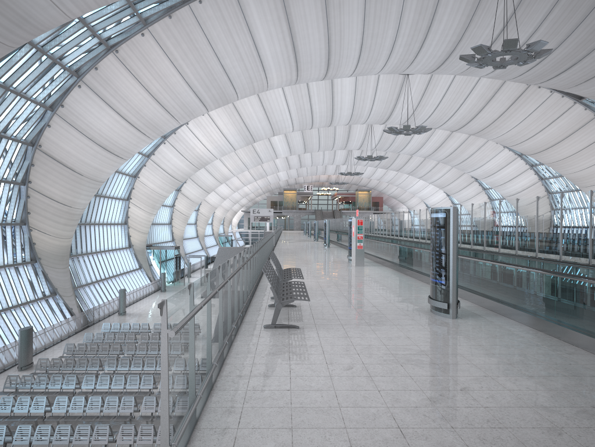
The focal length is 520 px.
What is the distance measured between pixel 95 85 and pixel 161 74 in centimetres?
350

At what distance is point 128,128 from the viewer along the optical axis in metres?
30.3

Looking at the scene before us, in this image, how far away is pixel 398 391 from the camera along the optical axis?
4863 millimetres

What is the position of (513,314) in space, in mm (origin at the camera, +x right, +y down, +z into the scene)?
(3596, 1501, 8561)

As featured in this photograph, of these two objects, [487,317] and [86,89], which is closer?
[487,317]

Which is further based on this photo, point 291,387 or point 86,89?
point 86,89

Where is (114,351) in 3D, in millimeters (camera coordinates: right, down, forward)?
(-8564, 5958, 24071)

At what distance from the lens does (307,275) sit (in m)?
15.8

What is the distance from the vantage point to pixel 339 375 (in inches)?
212

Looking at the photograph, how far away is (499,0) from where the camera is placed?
27014mm

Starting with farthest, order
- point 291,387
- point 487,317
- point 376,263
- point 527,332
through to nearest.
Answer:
point 376,263, point 487,317, point 527,332, point 291,387

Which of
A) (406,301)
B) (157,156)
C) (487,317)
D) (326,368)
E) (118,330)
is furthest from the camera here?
(157,156)

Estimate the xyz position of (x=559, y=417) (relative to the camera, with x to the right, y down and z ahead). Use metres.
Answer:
(2.16, 1.59, 4.24)

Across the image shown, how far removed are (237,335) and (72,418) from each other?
465 inches

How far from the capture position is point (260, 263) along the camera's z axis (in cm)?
1594

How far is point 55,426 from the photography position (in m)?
16.6

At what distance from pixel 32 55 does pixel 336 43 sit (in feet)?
51.7

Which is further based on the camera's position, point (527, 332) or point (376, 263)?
point (376, 263)

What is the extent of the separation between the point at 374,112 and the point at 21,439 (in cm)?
4115

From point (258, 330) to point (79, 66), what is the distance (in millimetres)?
22306

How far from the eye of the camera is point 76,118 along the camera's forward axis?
27.9m

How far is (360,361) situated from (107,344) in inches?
835

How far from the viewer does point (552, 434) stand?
153 inches
